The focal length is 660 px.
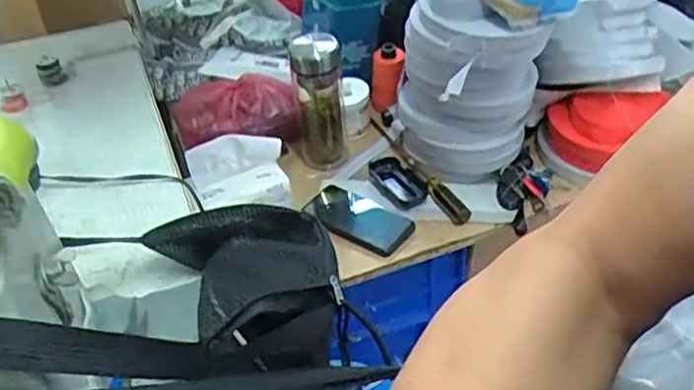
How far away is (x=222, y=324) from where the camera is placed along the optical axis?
0.421m

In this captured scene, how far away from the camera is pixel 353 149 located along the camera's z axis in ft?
3.654

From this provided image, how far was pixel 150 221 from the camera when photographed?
65.3cm

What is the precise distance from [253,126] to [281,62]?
11.27 inches

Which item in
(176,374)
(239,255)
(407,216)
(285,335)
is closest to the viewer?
(176,374)

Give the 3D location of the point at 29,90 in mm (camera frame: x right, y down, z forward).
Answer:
(-403, -133, 832)

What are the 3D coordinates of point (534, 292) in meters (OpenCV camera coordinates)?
(0.084, 0.043, 0.292)

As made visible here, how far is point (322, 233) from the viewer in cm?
54.5

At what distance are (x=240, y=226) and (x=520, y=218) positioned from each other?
522 mm

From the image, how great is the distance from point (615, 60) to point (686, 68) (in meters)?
0.195

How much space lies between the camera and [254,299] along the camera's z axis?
434mm

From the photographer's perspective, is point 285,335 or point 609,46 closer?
point 285,335

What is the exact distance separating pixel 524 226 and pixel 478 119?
0.177 m

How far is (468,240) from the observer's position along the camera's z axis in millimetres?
934

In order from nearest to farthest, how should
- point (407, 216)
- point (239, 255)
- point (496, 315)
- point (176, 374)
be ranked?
point (496, 315) < point (176, 374) < point (239, 255) < point (407, 216)

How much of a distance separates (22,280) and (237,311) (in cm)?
13.3

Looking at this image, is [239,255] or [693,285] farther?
[239,255]

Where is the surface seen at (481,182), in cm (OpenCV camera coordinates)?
(20.9, -1.9, 101.7)

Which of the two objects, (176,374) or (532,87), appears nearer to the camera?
(176,374)

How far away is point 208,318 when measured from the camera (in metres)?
0.445

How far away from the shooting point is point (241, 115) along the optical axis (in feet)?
3.464

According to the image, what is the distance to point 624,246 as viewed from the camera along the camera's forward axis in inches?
11.52

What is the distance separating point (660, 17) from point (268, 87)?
2.183ft
